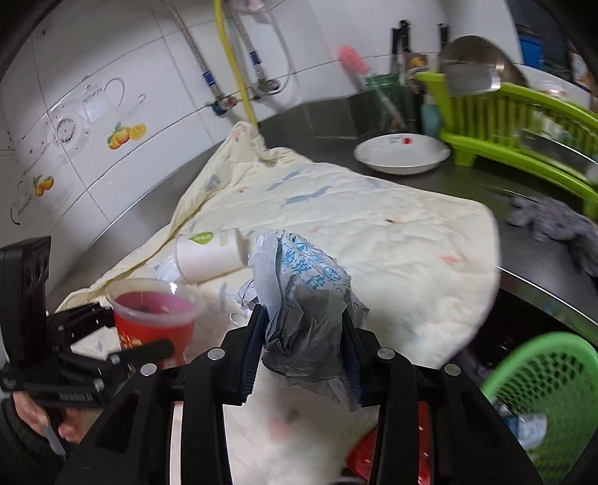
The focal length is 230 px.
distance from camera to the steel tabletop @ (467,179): 29.6 cm
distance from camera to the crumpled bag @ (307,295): 10.6 cm
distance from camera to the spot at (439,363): 22.5 cm
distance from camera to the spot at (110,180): 37.7 cm
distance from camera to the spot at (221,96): 43.9 cm
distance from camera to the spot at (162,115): 39.5 cm
